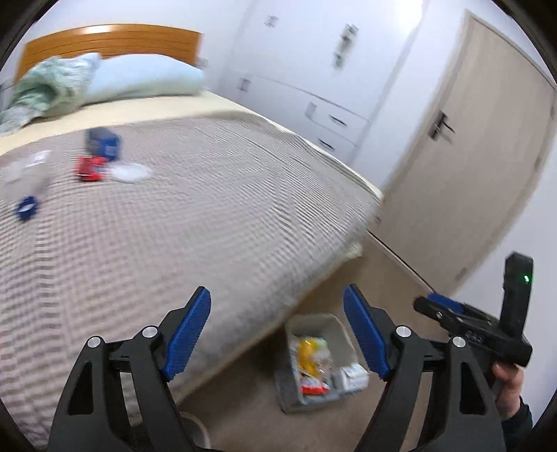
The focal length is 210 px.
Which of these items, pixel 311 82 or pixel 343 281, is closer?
pixel 343 281

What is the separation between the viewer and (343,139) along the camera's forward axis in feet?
4.295

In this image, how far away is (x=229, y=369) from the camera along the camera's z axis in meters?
0.545

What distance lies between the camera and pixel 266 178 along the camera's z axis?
1.669 ft

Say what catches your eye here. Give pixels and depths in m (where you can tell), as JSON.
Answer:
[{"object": "blue carton", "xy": [102, 142], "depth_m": 0.326}, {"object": "blue cap", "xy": [25, 208]}, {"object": "red wrapper", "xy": [89, 168]}, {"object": "flat white lid", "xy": [128, 171], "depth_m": 0.342}, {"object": "grey bin", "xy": [314, 362], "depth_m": 0.586}]

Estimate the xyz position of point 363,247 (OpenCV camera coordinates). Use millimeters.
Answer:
(564, 81, 1299)

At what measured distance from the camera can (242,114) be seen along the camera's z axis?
0.878 metres

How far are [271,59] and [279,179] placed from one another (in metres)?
1.610

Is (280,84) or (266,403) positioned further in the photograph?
(280,84)

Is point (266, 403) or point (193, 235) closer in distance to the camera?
point (193, 235)

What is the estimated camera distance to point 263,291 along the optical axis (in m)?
0.268

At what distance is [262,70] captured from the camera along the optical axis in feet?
4.865

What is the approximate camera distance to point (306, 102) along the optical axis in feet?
4.478

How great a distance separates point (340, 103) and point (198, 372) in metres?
1.554

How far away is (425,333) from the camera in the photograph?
874mm

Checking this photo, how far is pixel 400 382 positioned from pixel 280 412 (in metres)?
0.661

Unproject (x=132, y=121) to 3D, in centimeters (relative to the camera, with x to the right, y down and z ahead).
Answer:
(-51.5, -40.8, 56.5)

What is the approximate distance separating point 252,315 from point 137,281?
14.3cm
